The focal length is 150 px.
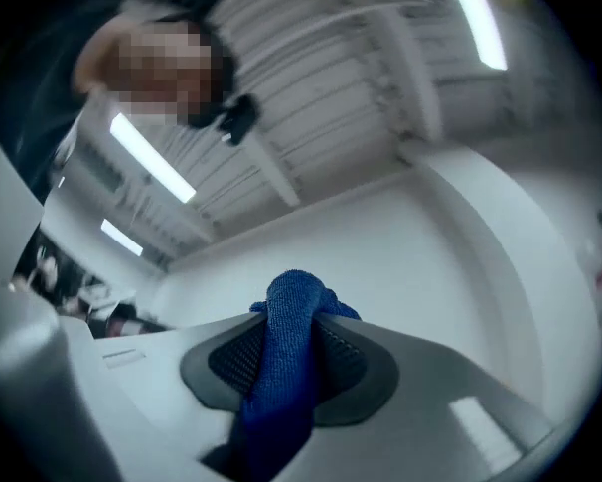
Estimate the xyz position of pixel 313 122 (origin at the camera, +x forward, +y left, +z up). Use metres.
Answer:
(1.261, -0.133, 1.174)

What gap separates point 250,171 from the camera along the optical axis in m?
1.672

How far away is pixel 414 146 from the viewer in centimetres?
116.3

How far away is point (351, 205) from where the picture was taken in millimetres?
1444

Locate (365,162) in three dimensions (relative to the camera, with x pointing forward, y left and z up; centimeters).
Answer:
(152.0, -73.0, 88.6)

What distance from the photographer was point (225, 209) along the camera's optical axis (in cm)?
213.0

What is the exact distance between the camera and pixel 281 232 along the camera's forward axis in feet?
5.644

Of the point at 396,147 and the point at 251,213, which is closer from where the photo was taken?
the point at 396,147

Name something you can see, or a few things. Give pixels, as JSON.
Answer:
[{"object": "cloth", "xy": [288, 362]}]

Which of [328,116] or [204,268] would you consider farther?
[204,268]

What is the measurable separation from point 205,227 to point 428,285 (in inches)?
112.28

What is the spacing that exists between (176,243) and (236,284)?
9.044 feet

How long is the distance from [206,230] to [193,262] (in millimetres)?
835

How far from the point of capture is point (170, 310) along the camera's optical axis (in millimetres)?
1948

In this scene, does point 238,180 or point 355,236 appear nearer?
point 355,236

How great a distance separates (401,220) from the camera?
1.071 meters

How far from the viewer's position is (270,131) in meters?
1.339

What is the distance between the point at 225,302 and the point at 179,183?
1416 mm
